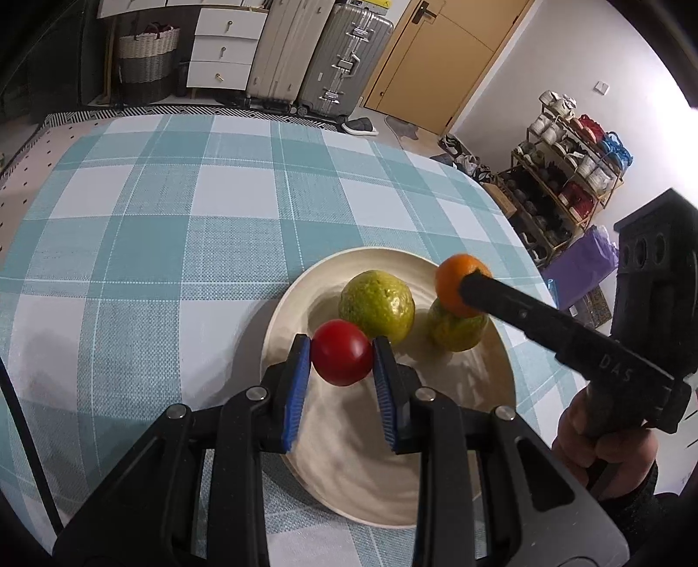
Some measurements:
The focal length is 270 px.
Work out how far point (155, 229) is from point (223, 316). Use meters.
0.091
I want to know how far point (184, 72) is from the camera. Use meters.
0.959
distance from camera to point (179, 289), in meters?
0.152
Which has the larger depth value, point (404, 76) or point (223, 316)?
point (404, 76)
Need depth of point (155, 229) from the camera. Use meters.
0.166
Say how far point (205, 260) is from point (404, 76). Use meters.
2.245
the depth at point (310, 328), in meters?
0.167
